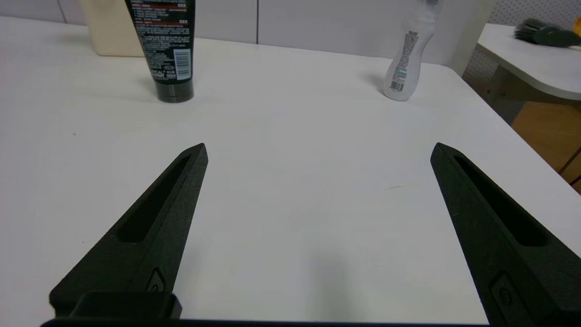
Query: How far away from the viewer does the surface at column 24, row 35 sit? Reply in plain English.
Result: The surface at column 24, row 35 has a depth from the camera of 50.7 centimetres.
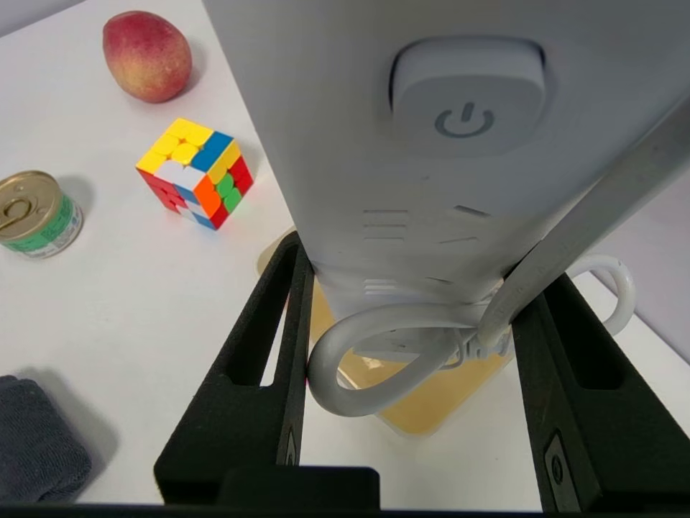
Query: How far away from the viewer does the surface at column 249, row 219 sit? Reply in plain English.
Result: The surface at column 249, row 219 has a depth from the camera of 38.8 centimetres.
